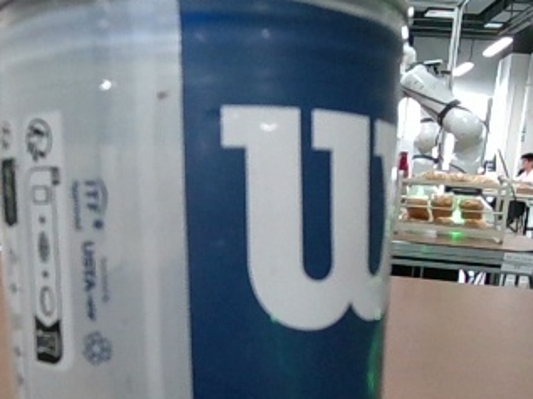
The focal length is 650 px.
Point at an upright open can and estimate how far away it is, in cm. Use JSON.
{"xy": [199, 320], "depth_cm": 8.9}
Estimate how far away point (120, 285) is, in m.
0.089
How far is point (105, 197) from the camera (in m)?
0.087
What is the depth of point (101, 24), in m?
0.082
